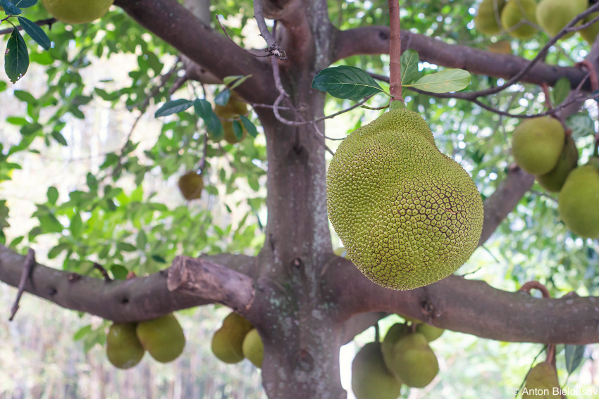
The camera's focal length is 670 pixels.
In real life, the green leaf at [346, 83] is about 127 mm long.
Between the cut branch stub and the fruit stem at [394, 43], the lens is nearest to the fruit stem.
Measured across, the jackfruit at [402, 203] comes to 260 mm.
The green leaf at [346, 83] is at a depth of 1088 mm.
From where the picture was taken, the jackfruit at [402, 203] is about 999 mm away.
